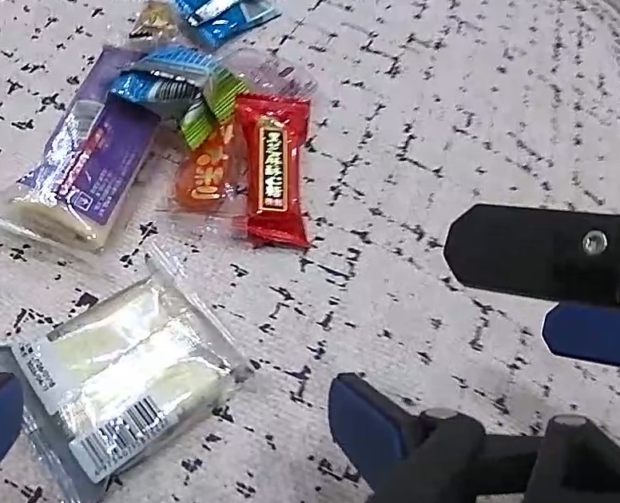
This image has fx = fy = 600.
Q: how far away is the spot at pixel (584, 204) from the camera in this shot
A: 0.314 meters
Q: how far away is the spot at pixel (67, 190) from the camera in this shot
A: 0.210 meters
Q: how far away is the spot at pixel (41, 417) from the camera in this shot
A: 0.175 meters
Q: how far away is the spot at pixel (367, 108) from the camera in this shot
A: 0.304 meters
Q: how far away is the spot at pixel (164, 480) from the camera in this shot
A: 0.182 meters
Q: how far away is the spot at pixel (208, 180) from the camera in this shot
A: 0.234 meters
